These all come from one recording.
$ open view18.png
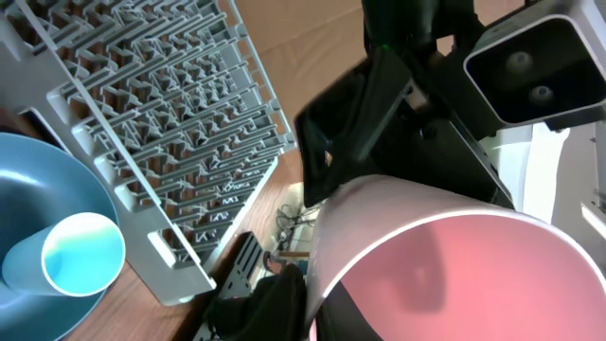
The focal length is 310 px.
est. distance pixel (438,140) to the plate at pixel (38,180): 39.7 centimeters
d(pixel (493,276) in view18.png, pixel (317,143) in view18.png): 9.0 centimeters
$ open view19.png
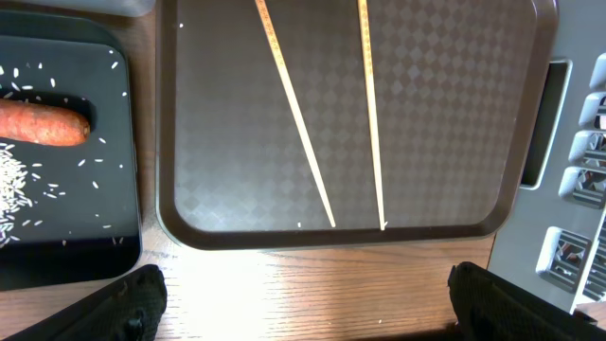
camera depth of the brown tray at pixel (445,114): 33.9 centimeters
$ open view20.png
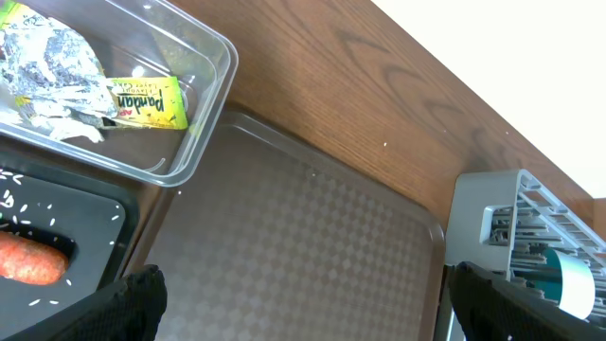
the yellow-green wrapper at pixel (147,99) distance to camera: 29.7 centimeters
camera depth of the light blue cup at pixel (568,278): 47.2 centimeters
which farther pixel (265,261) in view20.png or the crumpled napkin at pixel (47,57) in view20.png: Pixel (265,261) in view20.png
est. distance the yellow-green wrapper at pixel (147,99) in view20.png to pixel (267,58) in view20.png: 15.4 centimeters
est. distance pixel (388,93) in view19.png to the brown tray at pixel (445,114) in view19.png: 7.7 centimeters
